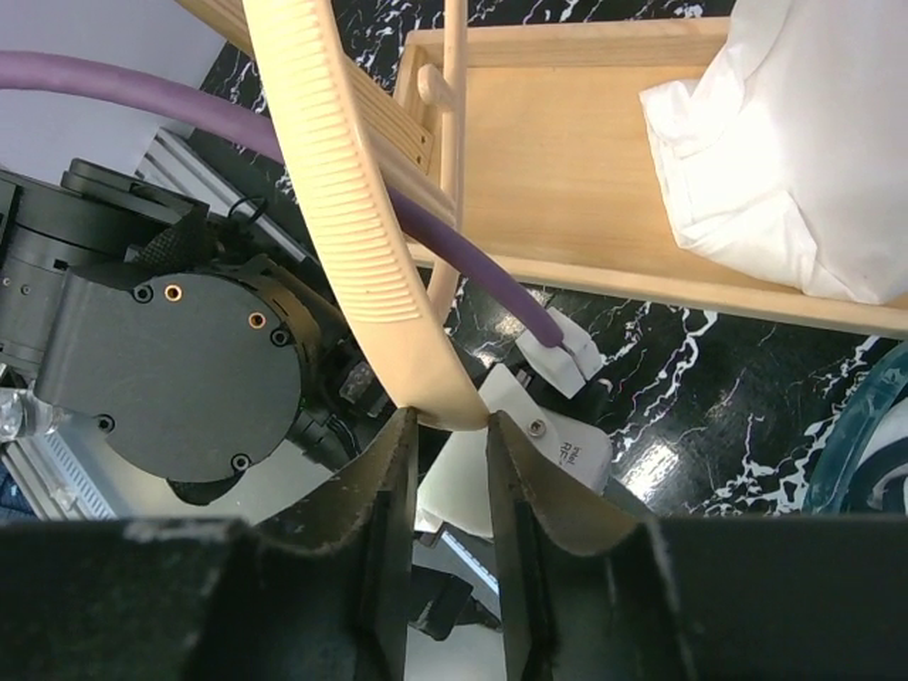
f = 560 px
> Left of the end effector or right of it, where's the white cloth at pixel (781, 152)?
right
> Along the viewing direction, how far away is the white cloth? Round it. Spell it out.
forty-five centimetres
